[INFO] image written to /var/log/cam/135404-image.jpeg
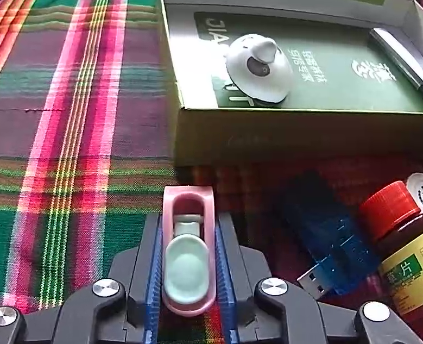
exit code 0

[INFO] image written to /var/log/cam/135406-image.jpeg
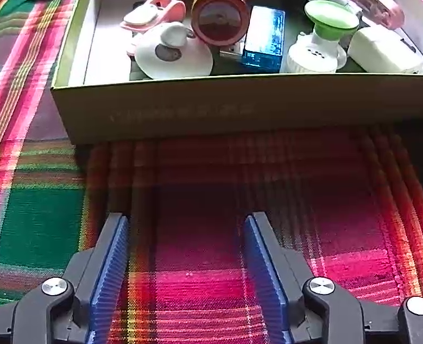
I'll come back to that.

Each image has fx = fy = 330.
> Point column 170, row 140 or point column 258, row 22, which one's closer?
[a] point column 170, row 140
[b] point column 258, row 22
[a] point column 170, row 140
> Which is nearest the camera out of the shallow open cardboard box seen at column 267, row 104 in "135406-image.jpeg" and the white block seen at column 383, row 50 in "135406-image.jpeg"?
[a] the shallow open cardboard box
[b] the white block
[a] the shallow open cardboard box
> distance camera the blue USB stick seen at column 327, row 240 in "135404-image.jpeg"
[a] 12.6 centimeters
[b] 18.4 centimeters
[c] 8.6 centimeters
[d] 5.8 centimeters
[a] 12.6 centimeters
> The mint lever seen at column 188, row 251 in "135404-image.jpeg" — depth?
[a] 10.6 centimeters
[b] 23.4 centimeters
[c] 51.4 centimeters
[a] 10.6 centimeters
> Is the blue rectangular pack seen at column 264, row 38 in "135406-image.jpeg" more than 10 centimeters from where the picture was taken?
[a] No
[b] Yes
[b] Yes
